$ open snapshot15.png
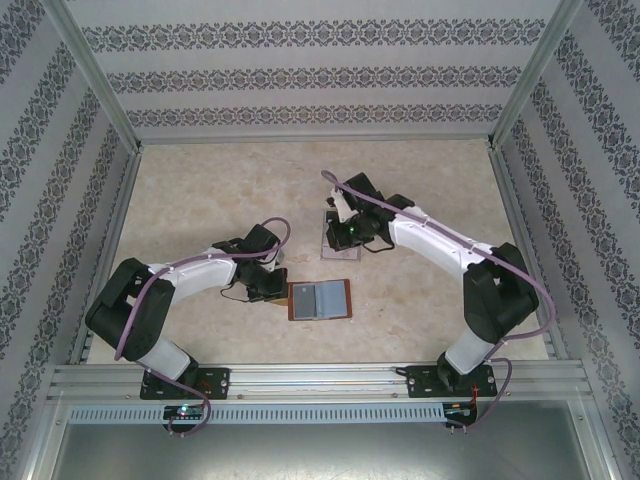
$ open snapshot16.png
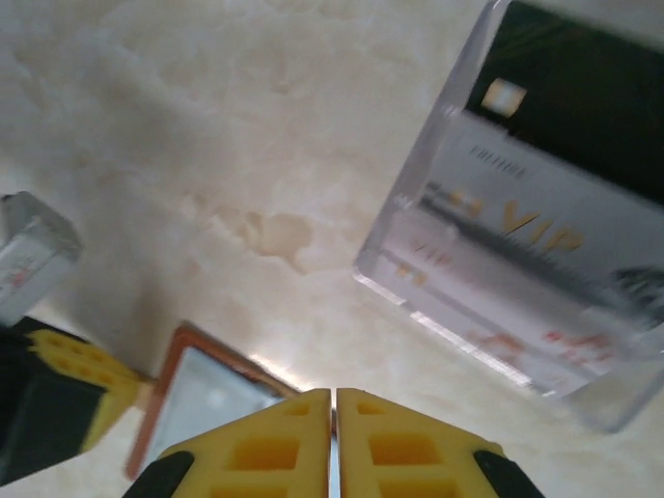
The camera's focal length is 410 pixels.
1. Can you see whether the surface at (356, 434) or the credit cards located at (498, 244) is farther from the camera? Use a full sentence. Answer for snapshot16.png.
Comparing the surface at (356, 434) with the credit cards located at (498, 244), the object at greater depth is the credit cards located at (498, 244).
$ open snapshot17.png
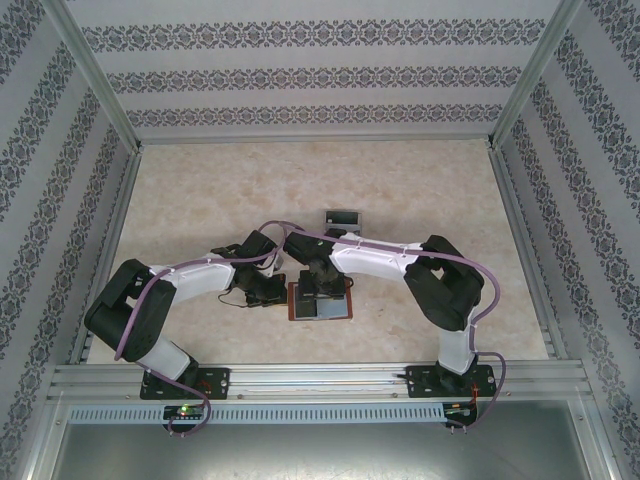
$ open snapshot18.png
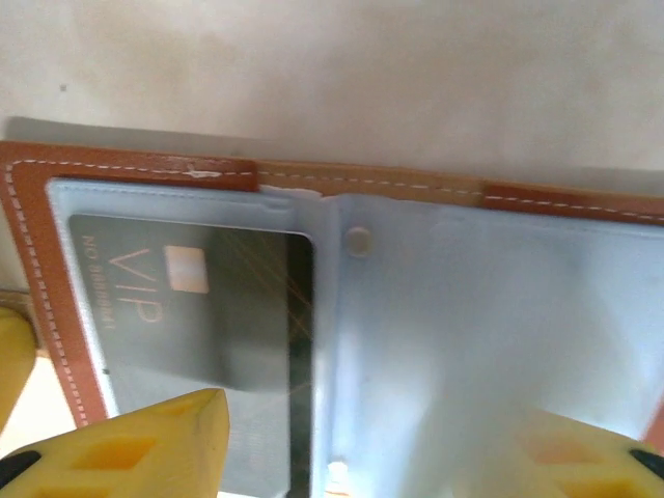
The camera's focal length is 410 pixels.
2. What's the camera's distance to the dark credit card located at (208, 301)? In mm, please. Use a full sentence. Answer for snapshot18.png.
In camera coordinates, the dark credit card located at (208, 301) has a depth of 90mm.
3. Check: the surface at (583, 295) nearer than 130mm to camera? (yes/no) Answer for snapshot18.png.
yes
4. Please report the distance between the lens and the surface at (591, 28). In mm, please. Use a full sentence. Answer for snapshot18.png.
The range from the camera to the surface at (591, 28) is 68mm.
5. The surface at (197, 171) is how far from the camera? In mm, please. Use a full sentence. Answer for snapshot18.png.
The surface at (197, 171) sits 83mm from the camera.
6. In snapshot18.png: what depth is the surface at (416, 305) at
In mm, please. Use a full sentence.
The surface at (416, 305) appears at a camera distance of 89mm.
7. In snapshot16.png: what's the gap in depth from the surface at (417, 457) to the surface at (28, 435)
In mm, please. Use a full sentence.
Measured from the camera, the surface at (28, 435) sits behind the surface at (417, 457) by 105mm.
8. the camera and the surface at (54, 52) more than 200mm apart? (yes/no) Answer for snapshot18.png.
no
